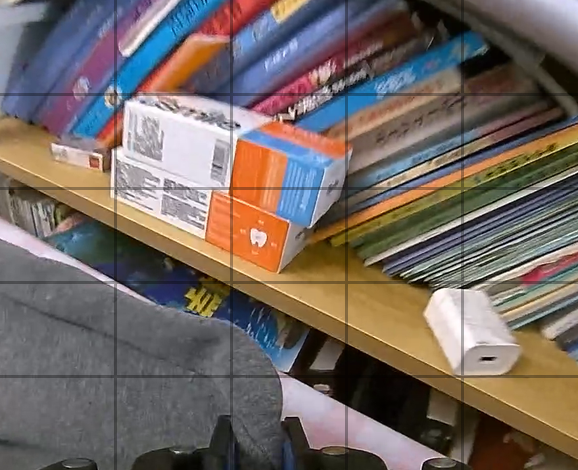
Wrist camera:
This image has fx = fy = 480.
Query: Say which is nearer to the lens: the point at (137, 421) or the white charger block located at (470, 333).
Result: point at (137, 421)
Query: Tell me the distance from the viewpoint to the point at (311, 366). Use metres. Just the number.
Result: 0.400
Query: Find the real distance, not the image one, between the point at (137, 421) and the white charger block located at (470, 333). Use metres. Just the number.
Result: 0.193
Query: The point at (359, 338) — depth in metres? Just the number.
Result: 0.287
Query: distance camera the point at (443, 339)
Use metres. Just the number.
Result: 0.276
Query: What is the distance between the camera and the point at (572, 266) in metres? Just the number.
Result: 0.276
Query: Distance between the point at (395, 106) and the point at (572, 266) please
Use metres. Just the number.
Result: 0.150
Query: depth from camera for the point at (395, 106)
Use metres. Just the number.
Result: 0.294
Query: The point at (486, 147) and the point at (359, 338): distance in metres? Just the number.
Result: 0.140
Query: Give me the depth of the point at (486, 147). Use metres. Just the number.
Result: 0.281
